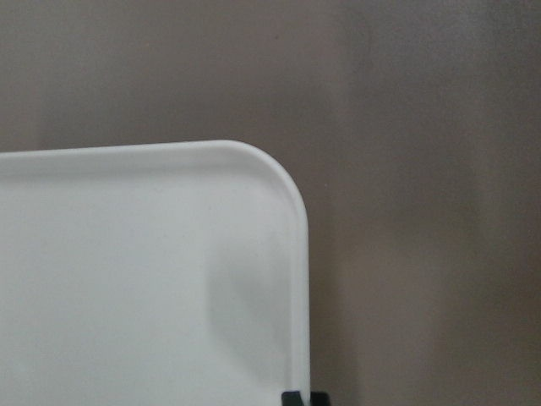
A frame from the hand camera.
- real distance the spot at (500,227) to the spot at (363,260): 86 mm
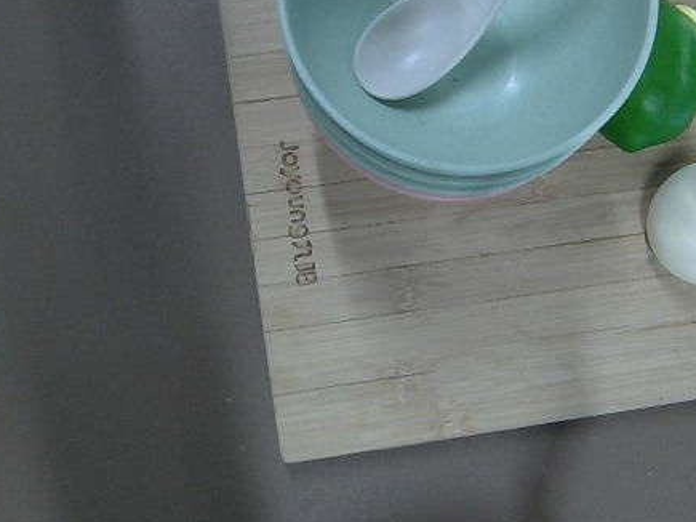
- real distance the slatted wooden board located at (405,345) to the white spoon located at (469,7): 161 mm
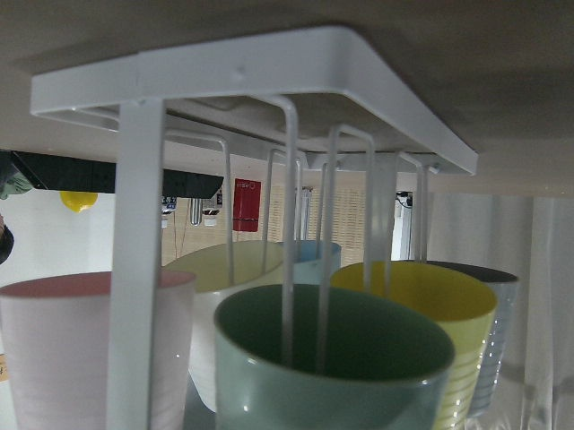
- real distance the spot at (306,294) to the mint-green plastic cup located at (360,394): 70 mm
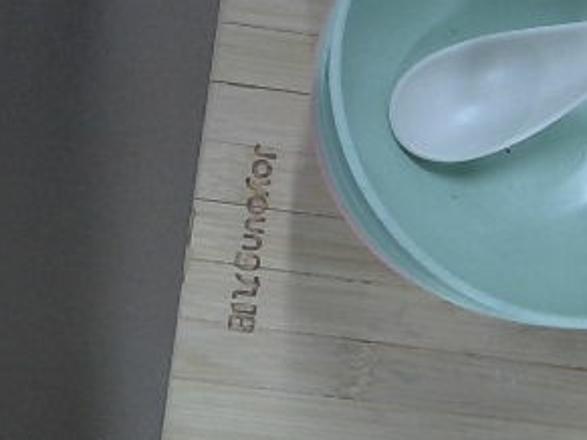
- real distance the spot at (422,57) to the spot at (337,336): 116 mm
